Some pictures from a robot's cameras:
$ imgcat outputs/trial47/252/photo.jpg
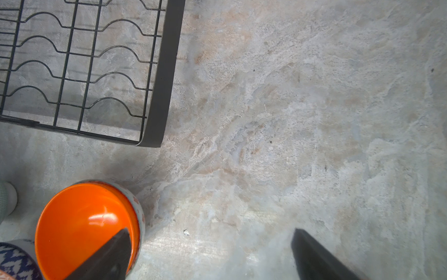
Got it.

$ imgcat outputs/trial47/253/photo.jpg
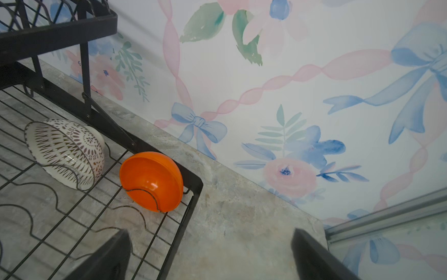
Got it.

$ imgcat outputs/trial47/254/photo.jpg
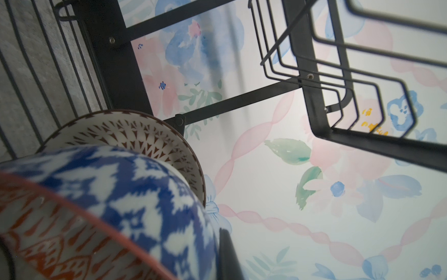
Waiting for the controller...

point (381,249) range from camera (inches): 15
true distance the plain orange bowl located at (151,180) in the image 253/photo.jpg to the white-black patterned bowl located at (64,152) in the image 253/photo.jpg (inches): 6
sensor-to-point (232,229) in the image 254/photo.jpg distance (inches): 14
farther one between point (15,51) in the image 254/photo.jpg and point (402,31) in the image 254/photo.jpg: point (402,31) in the image 254/photo.jpg
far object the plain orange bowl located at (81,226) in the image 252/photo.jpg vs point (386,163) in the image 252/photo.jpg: point (386,163) in the image 252/photo.jpg
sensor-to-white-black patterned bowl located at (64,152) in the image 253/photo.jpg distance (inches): 11
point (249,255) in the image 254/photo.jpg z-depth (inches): 15
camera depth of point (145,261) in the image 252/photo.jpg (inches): 9
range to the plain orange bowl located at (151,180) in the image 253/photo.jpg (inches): 12
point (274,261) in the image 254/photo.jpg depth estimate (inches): 15
